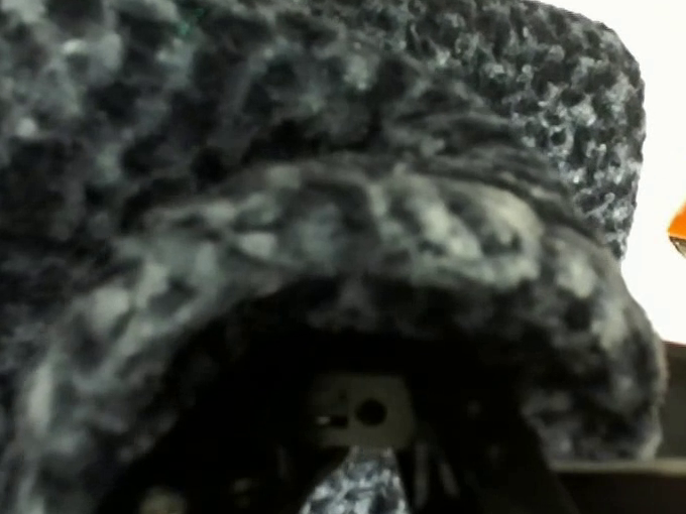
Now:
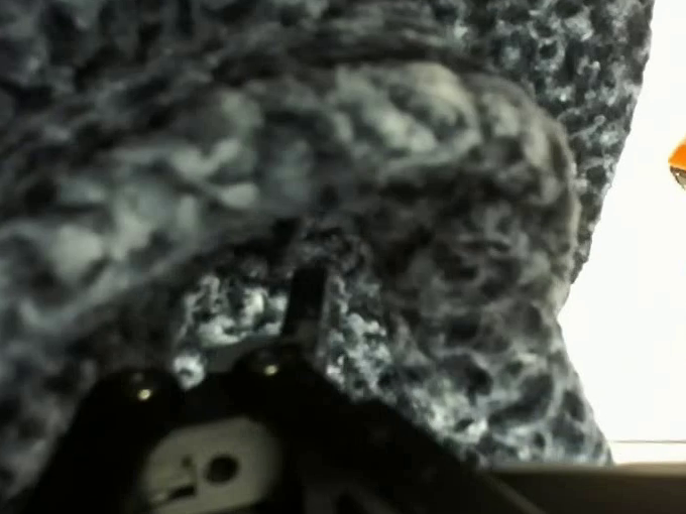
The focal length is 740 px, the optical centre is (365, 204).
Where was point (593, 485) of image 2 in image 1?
on the gripper
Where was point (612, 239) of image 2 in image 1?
hidden
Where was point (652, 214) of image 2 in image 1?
[655, 283]
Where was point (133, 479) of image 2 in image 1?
on the gripper
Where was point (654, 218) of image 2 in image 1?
[657, 287]
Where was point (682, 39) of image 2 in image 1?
[668, 115]
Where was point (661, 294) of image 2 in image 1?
hidden
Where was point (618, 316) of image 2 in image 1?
hidden
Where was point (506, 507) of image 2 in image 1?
on the gripper
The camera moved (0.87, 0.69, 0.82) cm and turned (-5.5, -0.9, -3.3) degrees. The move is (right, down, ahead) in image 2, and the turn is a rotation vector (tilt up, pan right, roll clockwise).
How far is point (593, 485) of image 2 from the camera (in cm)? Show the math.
In image 1: it moves with the camera, so can't triangulate
Estimated depth: about 9.3 cm
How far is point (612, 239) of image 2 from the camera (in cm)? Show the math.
In image 1: hidden, so can't triangulate
Estimated depth: about 33.2 cm
